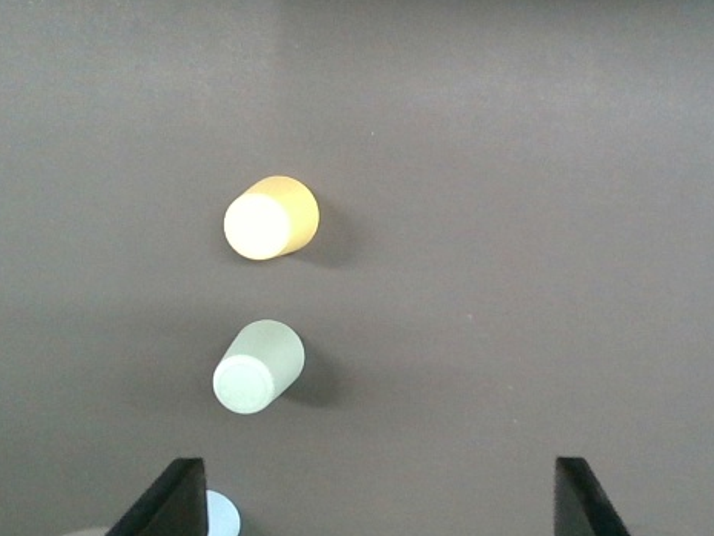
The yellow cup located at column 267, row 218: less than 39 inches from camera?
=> yep
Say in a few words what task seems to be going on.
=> Picking up or arranging cups.
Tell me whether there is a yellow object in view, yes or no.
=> Yes, there is a yellow object in view.
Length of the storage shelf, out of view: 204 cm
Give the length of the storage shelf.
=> The storage shelf is 204 cm long.
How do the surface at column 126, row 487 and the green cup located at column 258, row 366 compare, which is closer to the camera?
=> the green cup located at column 258, row 366
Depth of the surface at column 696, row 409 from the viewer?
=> 22.8 inches
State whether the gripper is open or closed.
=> The gripper is open.
